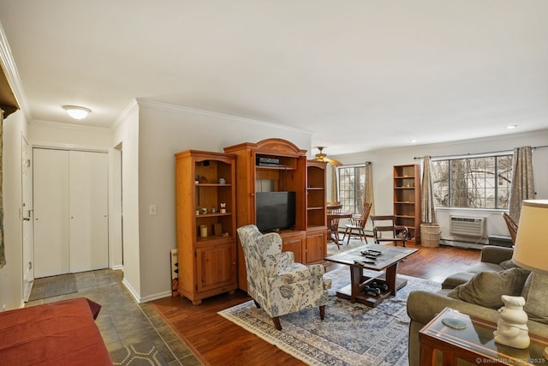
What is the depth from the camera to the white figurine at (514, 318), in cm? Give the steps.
Opposite edges: (512, 296), (512, 347)
Actual size across the view ~ 25.2 cm
Size in pixels = 347 - 296 = 51 px
Focal length ~ 280 px
Distance from the camera = focal length * actual size / size in pixels = 280 * 25.2 / 51 = 138.4 cm
